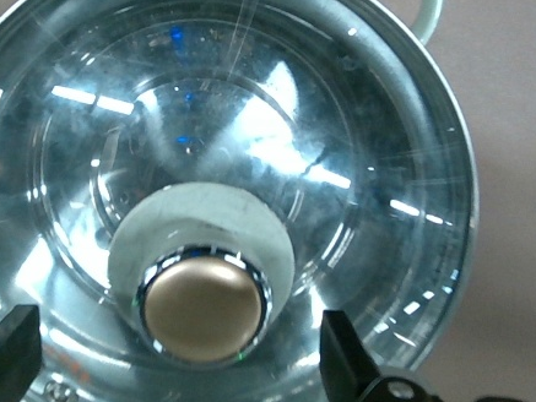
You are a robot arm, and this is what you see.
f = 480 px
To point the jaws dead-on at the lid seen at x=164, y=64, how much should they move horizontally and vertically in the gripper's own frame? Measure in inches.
0.5 in left, then 4.0 in up
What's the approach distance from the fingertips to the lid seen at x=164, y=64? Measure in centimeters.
~9.3 cm
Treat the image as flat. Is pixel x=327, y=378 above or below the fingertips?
below
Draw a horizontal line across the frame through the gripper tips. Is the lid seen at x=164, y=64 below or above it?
above
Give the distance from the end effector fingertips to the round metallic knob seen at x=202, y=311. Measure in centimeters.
~2.3 cm
